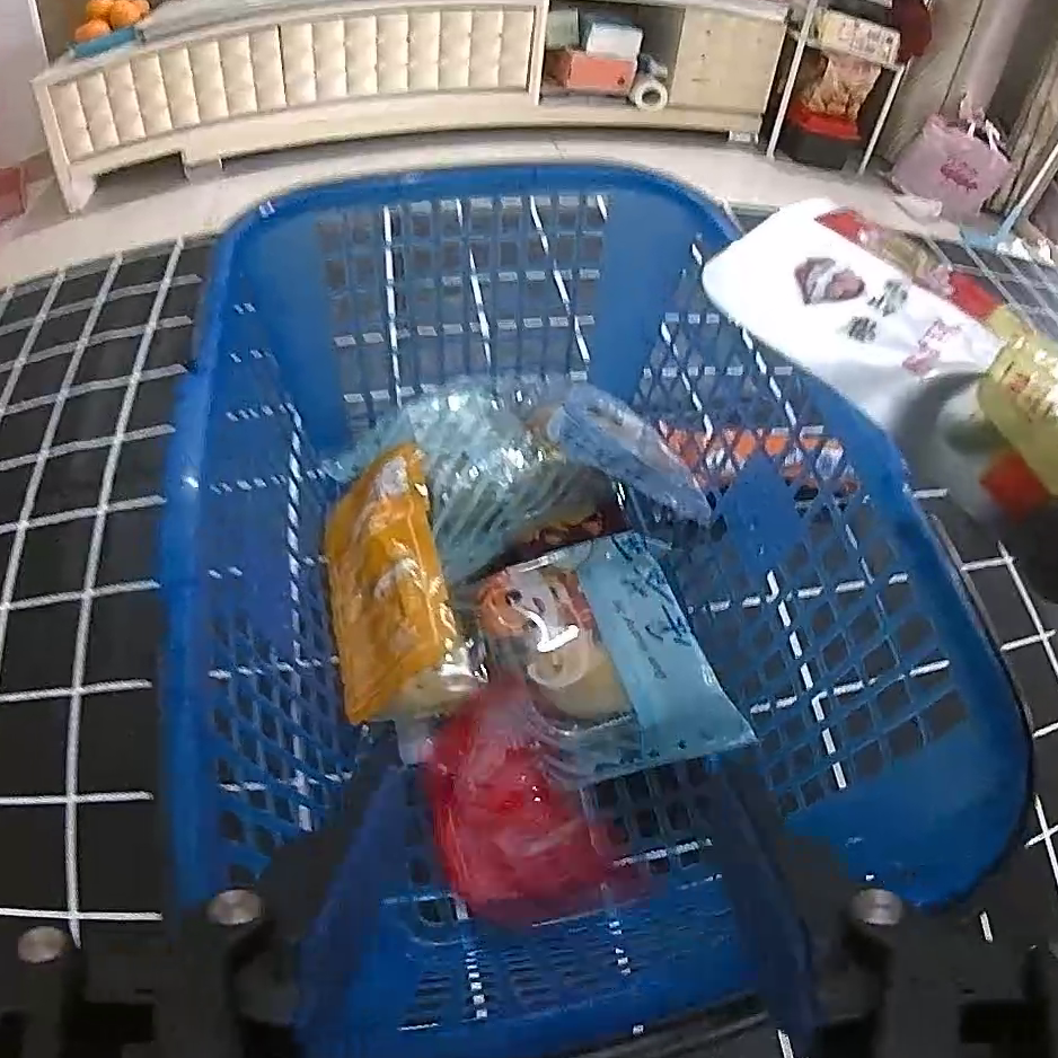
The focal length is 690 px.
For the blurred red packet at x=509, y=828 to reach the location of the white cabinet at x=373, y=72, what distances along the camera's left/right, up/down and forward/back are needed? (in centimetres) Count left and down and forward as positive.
(37.1, -118.9, 93.0)
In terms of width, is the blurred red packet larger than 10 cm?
No
